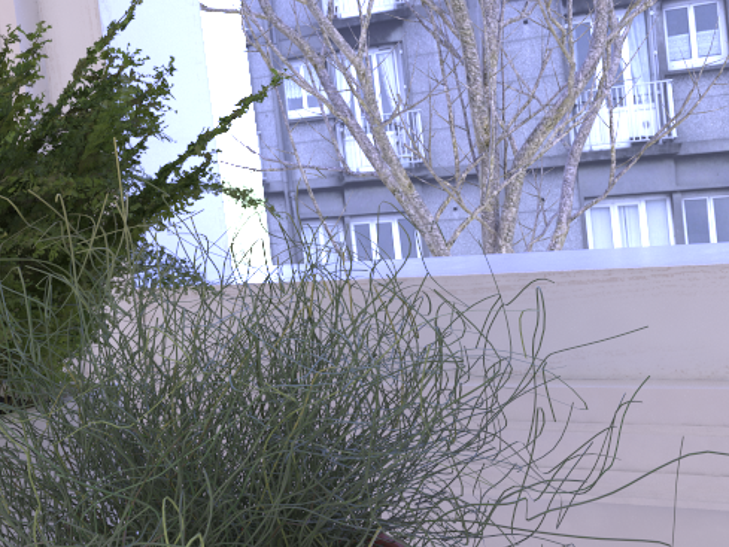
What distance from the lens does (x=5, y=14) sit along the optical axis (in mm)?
1675

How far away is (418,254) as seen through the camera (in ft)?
17.8

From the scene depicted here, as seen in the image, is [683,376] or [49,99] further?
[49,99]

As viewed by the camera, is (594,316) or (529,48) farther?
(529,48)

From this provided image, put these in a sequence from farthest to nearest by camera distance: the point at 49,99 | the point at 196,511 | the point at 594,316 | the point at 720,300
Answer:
the point at 49,99, the point at 594,316, the point at 720,300, the point at 196,511

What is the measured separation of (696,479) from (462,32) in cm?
210

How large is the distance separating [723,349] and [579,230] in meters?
3.79

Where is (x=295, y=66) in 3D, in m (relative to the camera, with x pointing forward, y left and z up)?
(5.64, 0.29, 0.89)

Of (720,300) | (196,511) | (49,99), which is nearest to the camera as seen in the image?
(196,511)

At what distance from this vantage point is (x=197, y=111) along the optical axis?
1761mm

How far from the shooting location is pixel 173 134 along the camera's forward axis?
5.66 ft

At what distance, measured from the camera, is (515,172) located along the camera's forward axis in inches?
121

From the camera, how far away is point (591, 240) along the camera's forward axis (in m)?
4.94

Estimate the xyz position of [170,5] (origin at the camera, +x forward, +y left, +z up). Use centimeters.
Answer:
(173, 25, 35)

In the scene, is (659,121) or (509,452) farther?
(659,121)

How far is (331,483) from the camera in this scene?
2.15ft

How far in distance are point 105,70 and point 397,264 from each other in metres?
0.68

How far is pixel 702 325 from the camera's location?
1228mm

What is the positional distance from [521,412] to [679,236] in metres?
3.57

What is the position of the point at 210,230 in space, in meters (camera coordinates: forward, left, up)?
(1.77, 0.20, 0.06)

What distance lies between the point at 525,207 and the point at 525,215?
29 millimetres

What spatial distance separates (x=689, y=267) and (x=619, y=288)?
8 centimetres

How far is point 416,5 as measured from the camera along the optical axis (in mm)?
5242
